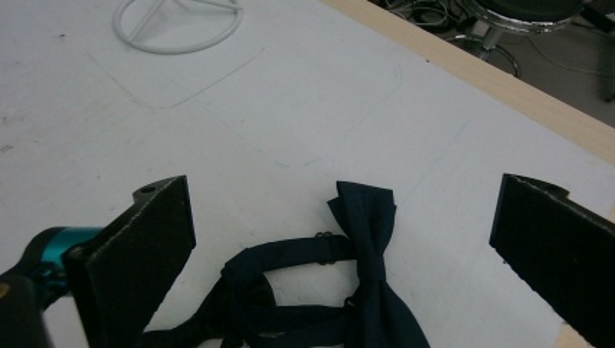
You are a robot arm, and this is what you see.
depth reading for the surface at <142, 68>:
11.9 inches.
depth reading for the surface at <290, 74>:
11.9 inches.
depth reading for the surface at <90, 61>:
12.0 inches.
depth reading for the surface at <560, 144>:
10.4 inches.
depth reading for the surface at <270, 115>:
10.8 inches.
